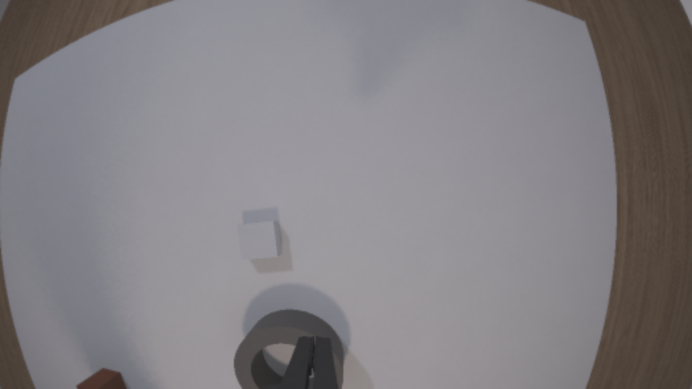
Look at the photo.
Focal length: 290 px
Of the surface at (126, 9) and the surface at (45, 234), the camera is farther from the surface at (126, 9).
Looking through the camera, the surface at (223, 202) is about 0.300 m away.
From the viewpoint of this photo, the surface at (242, 50) is 0.307 m away.
The distance from the camera to the surface at (345, 13) is 0.308 m.
From the viewpoint of this photo, the surface at (32, 121) is 0.307 m away.
